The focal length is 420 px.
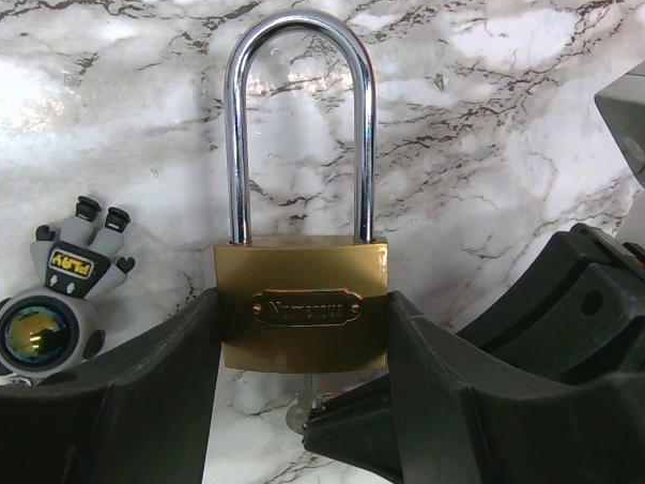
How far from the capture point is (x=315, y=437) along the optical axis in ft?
0.521

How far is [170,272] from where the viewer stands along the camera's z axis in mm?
149

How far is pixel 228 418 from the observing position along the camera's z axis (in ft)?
0.563

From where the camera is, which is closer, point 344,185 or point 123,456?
point 123,456

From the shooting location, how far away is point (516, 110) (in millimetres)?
199

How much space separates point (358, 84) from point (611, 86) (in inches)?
3.11

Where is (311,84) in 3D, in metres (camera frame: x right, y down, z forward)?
(-0.004, -0.058, 0.156)

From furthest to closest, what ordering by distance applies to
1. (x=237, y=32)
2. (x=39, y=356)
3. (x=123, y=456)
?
1. (x=237, y=32)
2. (x=39, y=356)
3. (x=123, y=456)

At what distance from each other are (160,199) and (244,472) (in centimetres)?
12.3

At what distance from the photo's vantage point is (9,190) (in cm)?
12.5

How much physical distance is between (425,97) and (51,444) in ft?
0.558

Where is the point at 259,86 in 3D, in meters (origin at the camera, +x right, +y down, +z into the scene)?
(-0.022, -0.055, 0.148)

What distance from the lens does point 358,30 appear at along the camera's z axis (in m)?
0.159

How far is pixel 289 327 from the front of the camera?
0.138 m

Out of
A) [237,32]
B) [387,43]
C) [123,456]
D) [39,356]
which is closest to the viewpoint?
[123,456]

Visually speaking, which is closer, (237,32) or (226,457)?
(237,32)

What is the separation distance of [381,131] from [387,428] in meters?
0.115

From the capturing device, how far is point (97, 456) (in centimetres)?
6.3

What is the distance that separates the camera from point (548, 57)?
0.200m

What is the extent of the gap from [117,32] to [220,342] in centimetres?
10.1

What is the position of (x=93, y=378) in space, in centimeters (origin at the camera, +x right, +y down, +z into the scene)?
(-4.1, 2.5, 7.5)

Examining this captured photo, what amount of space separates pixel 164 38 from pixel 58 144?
47 millimetres

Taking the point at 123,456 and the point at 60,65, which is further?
the point at 60,65
